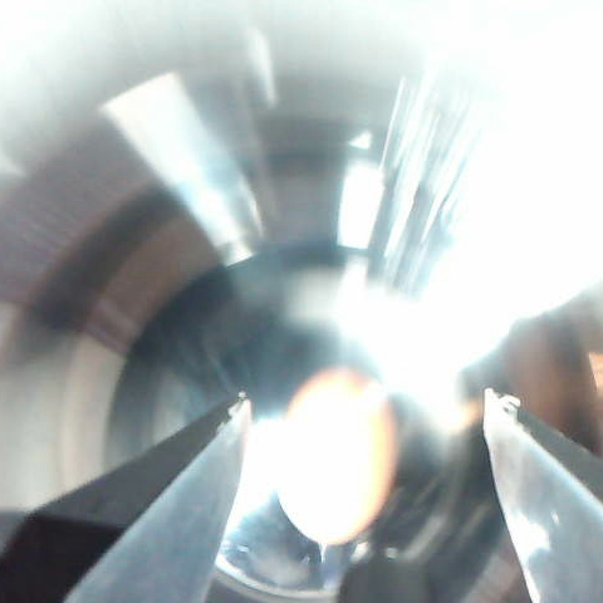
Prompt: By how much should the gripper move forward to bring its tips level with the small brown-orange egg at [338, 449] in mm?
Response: 88 millimetres.

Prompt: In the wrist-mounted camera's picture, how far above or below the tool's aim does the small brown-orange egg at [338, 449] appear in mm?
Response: 75 millimetres down in the tool frame.

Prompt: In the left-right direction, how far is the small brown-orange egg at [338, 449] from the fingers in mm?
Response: Something like 17 millimetres left.

